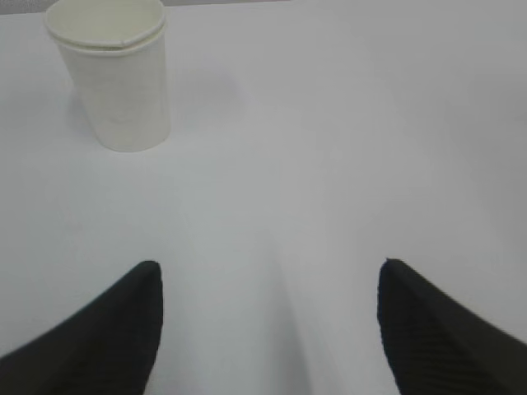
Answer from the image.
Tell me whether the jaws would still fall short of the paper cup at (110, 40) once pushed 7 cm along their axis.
Yep
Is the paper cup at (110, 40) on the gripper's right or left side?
left
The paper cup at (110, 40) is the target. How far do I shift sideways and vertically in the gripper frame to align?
Left 8.6 cm and up 6.6 cm
